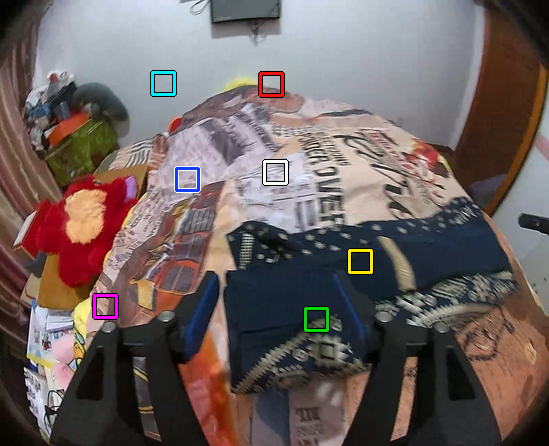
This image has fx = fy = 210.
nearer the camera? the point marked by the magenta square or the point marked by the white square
the point marked by the magenta square
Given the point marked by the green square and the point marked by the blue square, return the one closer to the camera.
the point marked by the green square
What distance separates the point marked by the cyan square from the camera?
approx. 1012mm
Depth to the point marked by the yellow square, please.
approx. 205mm
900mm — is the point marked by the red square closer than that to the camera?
no
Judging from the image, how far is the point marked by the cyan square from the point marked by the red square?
approx. 719mm
